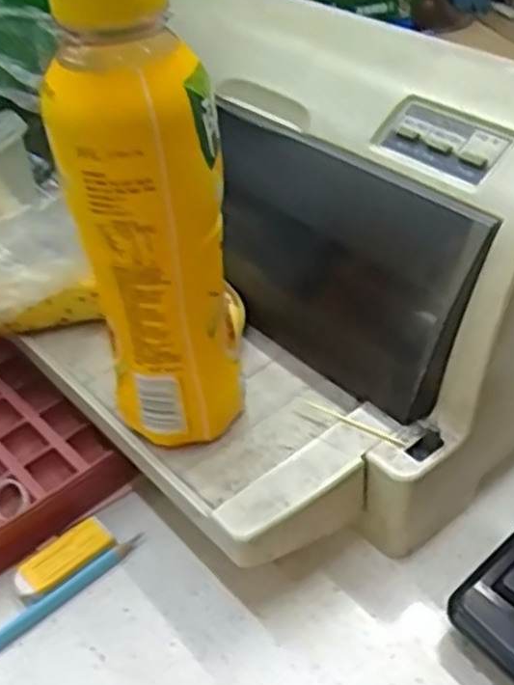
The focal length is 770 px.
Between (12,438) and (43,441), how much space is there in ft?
0.060

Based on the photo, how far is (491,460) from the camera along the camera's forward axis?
0.394 metres

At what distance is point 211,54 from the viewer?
0.480 m

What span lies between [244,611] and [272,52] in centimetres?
31.8

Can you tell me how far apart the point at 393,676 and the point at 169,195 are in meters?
0.229

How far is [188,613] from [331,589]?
7.0 centimetres

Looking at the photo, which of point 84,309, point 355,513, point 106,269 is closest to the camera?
point 106,269

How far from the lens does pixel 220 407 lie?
0.375 meters

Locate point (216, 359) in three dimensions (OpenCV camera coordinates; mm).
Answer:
(-19, 8, 361)

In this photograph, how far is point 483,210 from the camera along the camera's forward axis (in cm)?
35.0

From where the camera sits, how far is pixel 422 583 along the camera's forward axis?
374 mm

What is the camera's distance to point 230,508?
344mm

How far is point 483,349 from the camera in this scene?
0.355m

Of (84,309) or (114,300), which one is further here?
(84,309)

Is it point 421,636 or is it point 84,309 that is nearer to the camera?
point 421,636

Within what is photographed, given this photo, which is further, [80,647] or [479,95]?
[479,95]

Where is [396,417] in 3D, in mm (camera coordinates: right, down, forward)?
(69, 37, 376)

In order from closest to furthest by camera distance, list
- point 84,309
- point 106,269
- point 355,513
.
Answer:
point 106,269 → point 355,513 → point 84,309

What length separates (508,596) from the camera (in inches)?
13.17

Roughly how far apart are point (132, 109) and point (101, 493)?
216 millimetres

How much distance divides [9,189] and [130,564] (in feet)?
0.807

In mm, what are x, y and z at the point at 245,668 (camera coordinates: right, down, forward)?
(-5, 148, 344)

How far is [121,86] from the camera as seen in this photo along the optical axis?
0.281 m
